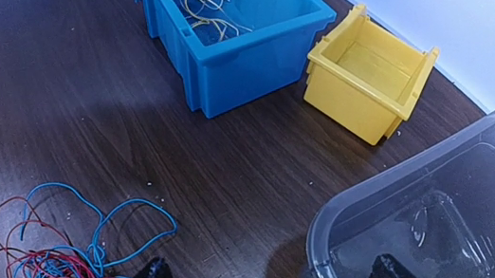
If this image were split down the middle into two tiles, which tile would lack the smaller yellow bin at x=381, y=80, left or right? Answer: left
Right or left: which direction should I push the smaller yellow bin at x=381, y=80 to close its gap with the photo's centre line? Answer: left
